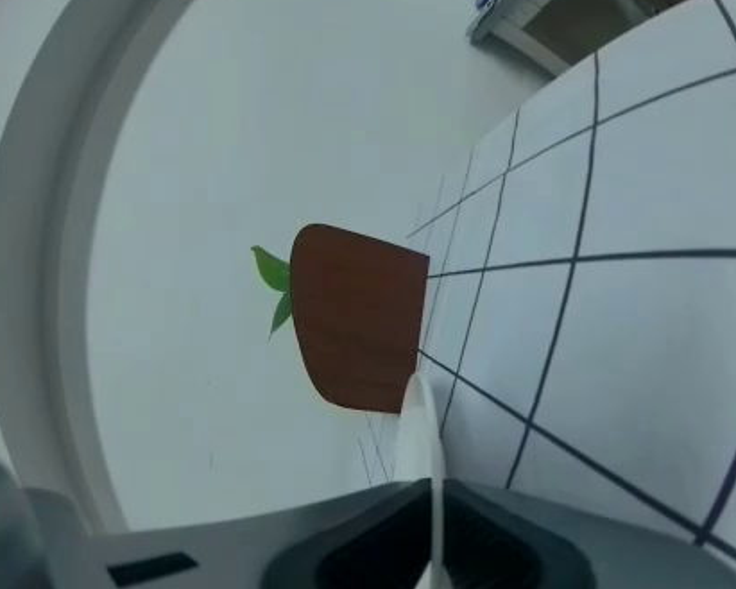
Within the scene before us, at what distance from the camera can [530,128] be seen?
137mm

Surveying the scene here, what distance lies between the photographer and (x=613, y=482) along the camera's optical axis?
0.04 m

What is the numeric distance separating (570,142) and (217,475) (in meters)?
0.71

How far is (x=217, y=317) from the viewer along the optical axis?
46.0cm

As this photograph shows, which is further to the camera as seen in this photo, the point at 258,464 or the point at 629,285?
the point at 258,464

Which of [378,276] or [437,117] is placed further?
[437,117]

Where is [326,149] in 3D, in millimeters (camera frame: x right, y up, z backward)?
(-76, 245, -456)

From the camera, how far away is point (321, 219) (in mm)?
463

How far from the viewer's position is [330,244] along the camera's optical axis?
23.8cm

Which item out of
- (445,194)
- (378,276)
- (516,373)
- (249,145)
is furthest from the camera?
(249,145)

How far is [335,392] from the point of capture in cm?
19.7

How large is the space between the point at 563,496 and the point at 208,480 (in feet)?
2.19

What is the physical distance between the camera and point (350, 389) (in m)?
0.20

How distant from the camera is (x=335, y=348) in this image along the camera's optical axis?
209 mm

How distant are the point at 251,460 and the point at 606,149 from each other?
652mm

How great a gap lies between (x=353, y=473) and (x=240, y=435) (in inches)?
9.67

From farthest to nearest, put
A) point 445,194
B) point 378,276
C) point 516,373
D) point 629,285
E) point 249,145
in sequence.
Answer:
point 249,145
point 445,194
point 378,276
point 516,373
point 629,285

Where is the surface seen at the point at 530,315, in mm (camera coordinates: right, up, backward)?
(68, -7, -100)

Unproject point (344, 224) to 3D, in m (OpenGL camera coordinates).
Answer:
(-0.040, 0.117, -0.466)

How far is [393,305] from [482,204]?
0.351ft

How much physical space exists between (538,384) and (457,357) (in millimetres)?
71

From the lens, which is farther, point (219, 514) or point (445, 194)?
point (219, 514)

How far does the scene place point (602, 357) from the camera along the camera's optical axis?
0.06 metres
